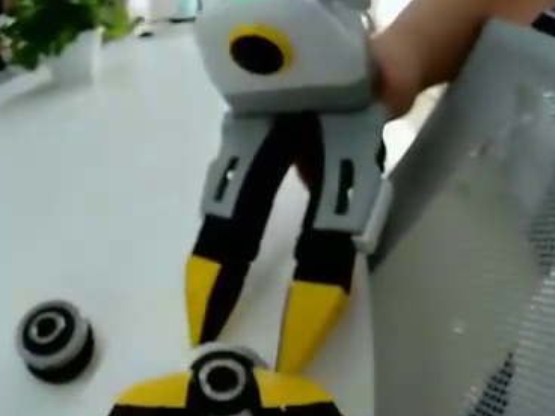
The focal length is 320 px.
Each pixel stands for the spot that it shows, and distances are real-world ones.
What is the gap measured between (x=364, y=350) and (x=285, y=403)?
0.296 ft

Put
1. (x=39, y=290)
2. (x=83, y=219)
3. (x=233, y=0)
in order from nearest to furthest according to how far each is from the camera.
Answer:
(x=233, y=0)
(x=39, y=290)
(x=83, y=219)

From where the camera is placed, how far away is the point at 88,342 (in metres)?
0.129

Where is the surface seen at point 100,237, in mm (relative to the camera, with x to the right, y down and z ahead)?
(-127, 21, 207)

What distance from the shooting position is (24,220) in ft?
0.698

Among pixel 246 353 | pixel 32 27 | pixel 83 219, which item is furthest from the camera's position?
pixel 32 27

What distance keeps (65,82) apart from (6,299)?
697 millimetres

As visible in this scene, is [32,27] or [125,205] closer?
[125,205]

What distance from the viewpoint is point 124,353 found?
138 mm

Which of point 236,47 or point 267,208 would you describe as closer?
point 236,47

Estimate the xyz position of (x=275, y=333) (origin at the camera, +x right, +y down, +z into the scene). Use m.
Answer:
(0.000, 0.066, 0.161)

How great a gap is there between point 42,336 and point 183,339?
0.241 feet

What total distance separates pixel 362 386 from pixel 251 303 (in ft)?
0.254

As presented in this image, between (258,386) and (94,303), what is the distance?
121 mm

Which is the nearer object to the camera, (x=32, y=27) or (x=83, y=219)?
(x=83, y=219)

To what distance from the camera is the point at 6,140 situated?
358 mm

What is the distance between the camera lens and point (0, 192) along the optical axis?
0.804 feet

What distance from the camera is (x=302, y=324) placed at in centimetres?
12.3

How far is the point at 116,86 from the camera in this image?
57.5 cm

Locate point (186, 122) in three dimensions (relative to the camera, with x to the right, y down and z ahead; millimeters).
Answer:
(-114, -111, 393)

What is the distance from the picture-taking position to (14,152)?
12.67 inches

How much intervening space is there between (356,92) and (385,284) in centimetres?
15.6

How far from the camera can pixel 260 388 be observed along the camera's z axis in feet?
0.306
